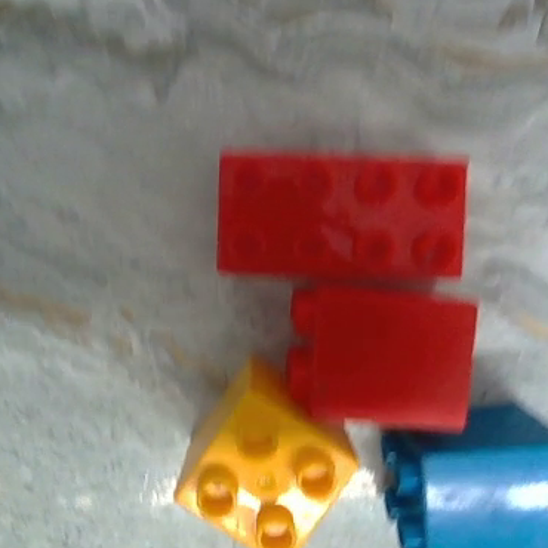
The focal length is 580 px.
Prompt: Which side of the frame, right or left, would you cut away to lose the blue block located at (x=480, y=489) while keeping the red block located at (x=384, y=359)?
Response: right

Prompt: Is it true or false that the blue block located at (x=480, y=489) lies on the side of the orange-yellow square brick located at (x=265, y=462) opposite the left?
Response: true

Prompt: If the photo were rotated 180 degrees, which side would the red block located at (x=384, y=359) end up on, right or left?
Response: left

